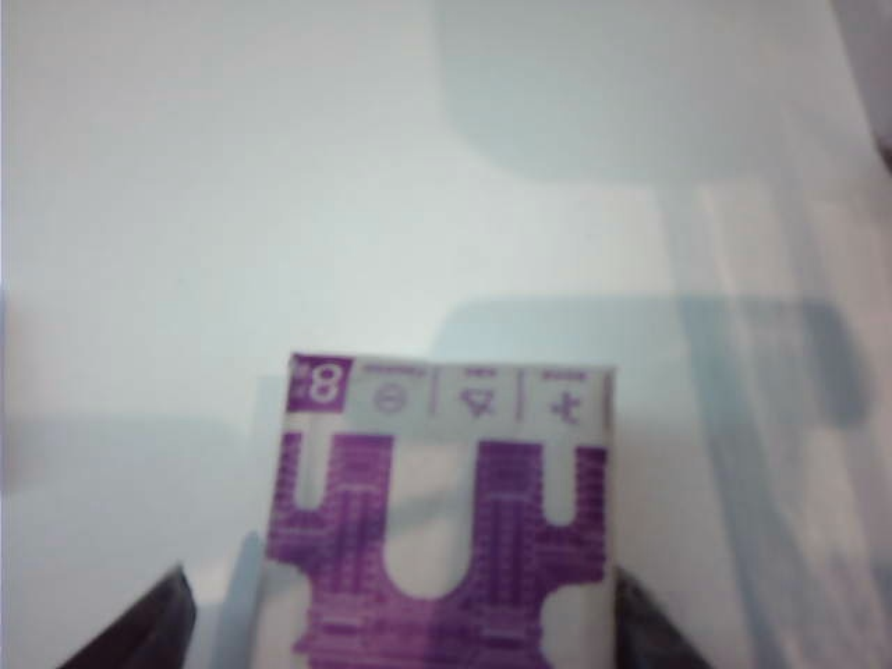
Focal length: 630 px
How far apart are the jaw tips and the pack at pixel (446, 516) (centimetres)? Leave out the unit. 1.5
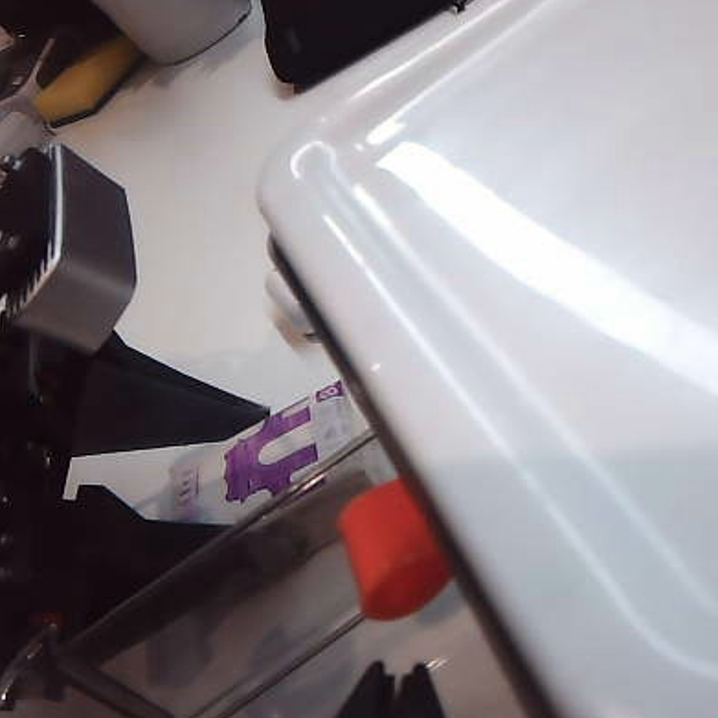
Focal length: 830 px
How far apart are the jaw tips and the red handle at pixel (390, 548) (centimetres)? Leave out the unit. 1.7
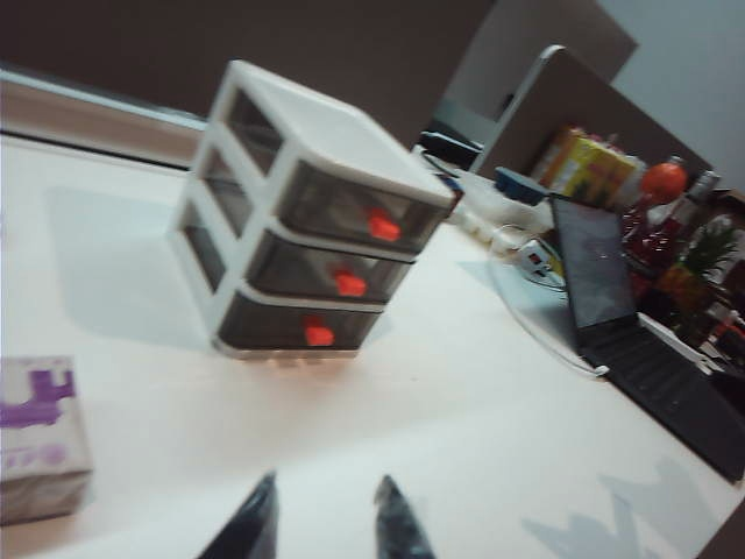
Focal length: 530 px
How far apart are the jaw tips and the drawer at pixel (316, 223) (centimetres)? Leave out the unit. 25.8
